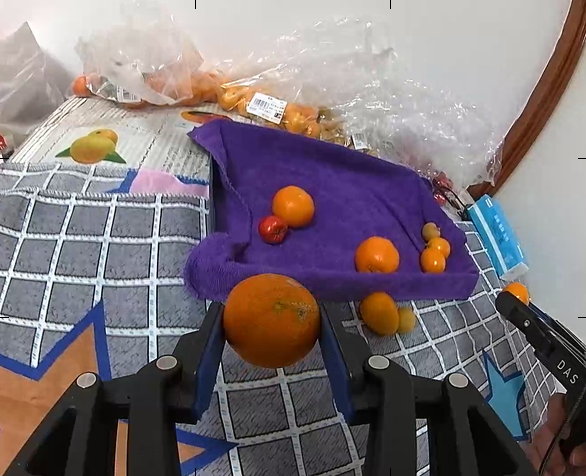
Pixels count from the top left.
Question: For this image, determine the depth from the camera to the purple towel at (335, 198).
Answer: 13.0 inches

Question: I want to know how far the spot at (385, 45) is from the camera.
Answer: 15.8 inches

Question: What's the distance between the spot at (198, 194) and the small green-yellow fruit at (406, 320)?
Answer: 9.0 inches

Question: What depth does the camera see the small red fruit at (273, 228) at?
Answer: 9.1 inches

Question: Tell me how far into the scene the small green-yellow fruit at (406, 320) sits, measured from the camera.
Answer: 9.1 inches

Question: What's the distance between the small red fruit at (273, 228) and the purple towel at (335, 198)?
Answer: 5.0 inches

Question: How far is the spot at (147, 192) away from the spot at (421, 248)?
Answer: 12.8 inches

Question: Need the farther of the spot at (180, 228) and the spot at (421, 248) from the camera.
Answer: the spot at (421, 248)

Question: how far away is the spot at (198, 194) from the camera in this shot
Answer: 9.9 inches

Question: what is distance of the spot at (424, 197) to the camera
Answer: 15.5 inches

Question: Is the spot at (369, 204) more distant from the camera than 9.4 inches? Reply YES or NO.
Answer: YES

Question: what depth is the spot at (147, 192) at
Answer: 8.9 inches

